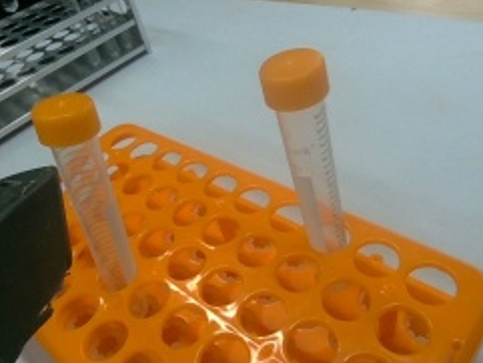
Prompt: Tell me if the orange cap seen at (293,75) would slide into a 3 centimeters opening without touching the sides. Write 1 for yes and 0 for no.
Response: 1

